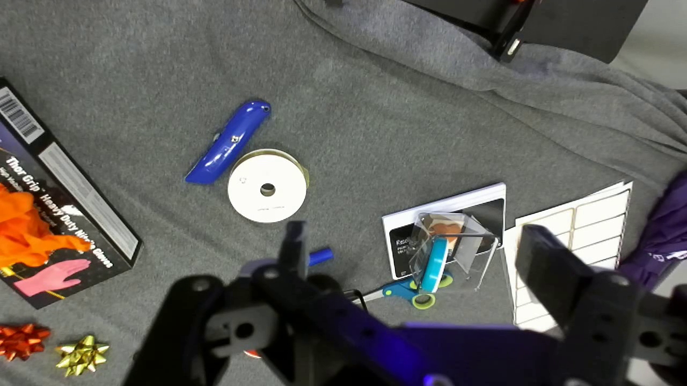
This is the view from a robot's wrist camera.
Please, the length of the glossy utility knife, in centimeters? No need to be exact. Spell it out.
Fourteen centimetres.
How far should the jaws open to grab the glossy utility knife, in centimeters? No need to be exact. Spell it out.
Three centimetres.
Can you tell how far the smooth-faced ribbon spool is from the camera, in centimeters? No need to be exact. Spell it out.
Fifty-three centimetres.
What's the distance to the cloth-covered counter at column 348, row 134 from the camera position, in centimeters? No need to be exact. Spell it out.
Fifty-three centimetres.
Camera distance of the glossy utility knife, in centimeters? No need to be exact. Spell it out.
Forty-nine centimetres.
